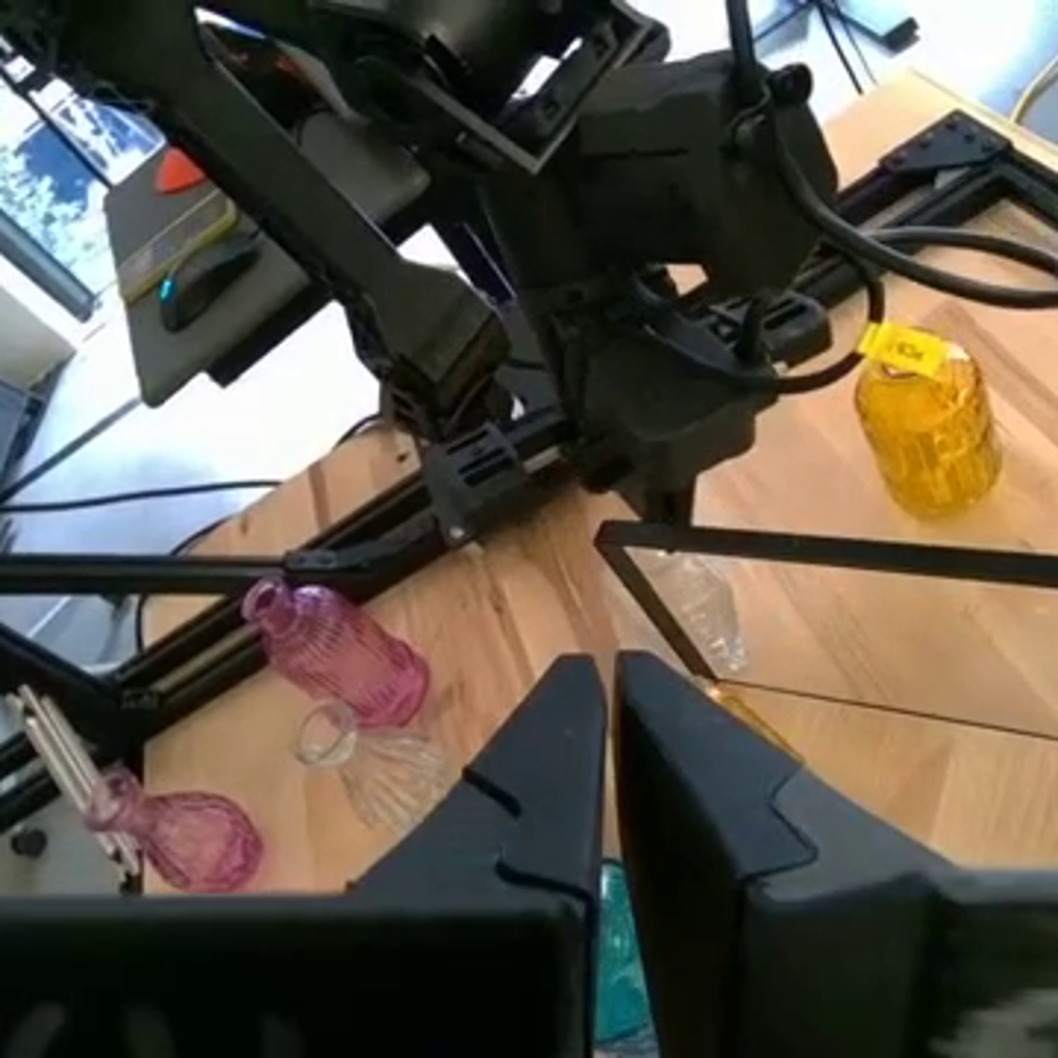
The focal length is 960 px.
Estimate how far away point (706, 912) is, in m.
0.067
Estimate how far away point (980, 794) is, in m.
0.382
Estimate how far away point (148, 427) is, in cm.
279.6
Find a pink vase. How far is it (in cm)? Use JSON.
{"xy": [333, 650], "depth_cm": 56.9}
